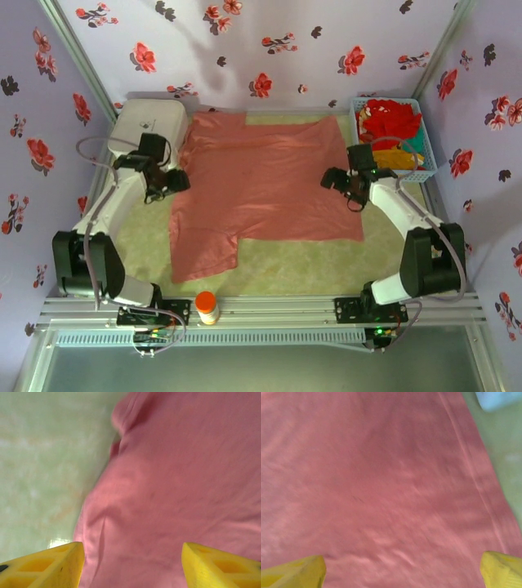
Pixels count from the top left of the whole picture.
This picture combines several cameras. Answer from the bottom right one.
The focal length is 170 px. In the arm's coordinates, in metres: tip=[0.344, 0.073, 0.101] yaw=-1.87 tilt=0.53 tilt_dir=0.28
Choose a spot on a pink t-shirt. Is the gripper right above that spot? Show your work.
Pink t-shirt: at (381, 491)
Going straight down, the gripper lands at: (427, 529)
Offset right in the image: about -0.053 m
Offset up in the image: about 0.041 m
Image right, in the arm's axes = (cos(yaw), sin(yaw)) = (cos(-1.87), sin(-1.87)) = (-0.295, -0.956)
Image up, in the arm's axes = (-sin(yaw), cos(yaw)) = (0.956, -0.295)
Move = offset right * image right + offset up * image up = -0.053 * (-0.295, -0.956) + 0.041 * (0.956, -0.295) = (0.055, 0.039) m
Goal = tip + move = (0.344, 0.073) + (0.055, 0.039) = (0.399, 0.112) m
Length of the move = sqrt(0.055^2 + 0.039^2) = 0.067 m
Lined up (within 0.02 m)? 0.067 >= 0.02, so no
